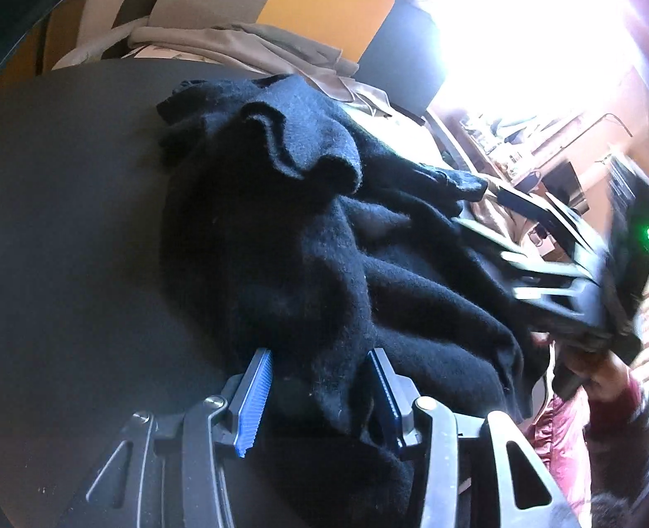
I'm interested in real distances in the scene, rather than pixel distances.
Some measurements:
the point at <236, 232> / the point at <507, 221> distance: 53.4 centimeters
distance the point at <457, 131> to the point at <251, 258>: 153.4 centimeters
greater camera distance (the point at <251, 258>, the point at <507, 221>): the point at <507, 221>
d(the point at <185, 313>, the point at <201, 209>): 6.0 centimeters
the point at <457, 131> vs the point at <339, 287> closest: the point at <339, 287>
